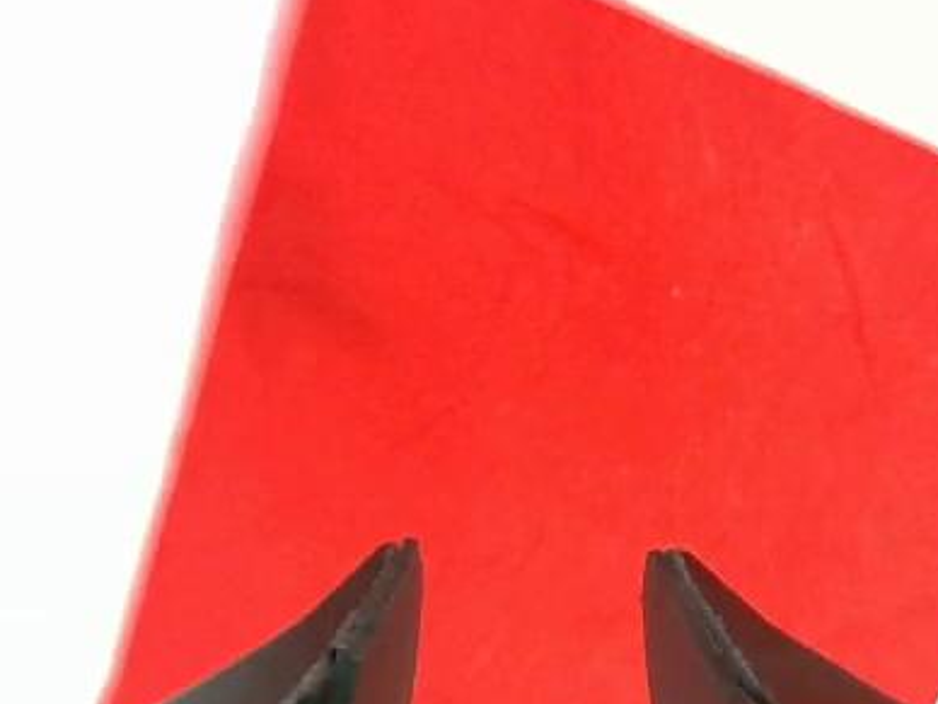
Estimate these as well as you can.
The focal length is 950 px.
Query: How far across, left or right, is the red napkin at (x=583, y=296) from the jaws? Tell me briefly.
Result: Laterally, the red napkin at (x=583, y=296) lies away from the gripper tips by 0.011 m right.
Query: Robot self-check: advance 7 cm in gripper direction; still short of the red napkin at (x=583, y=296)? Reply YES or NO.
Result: YES
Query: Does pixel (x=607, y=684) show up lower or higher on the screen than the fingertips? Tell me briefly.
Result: In the photo, pixel (x=607, y=684) appears lower than the fingertips.
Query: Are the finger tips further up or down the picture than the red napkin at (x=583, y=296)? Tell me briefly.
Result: The finger tips are further down in the picture.
